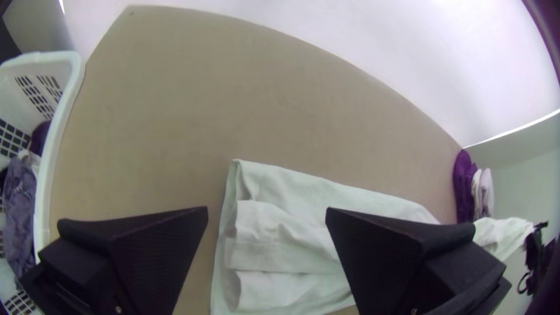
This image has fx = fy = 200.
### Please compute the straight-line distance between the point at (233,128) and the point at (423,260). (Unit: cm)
20.9 cm

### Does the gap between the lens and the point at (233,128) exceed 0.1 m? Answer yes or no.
yes

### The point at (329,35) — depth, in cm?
36.5 cm

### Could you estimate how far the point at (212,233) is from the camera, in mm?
189 mm

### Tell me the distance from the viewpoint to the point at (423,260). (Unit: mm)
39 mm

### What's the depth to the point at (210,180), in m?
0.201 m

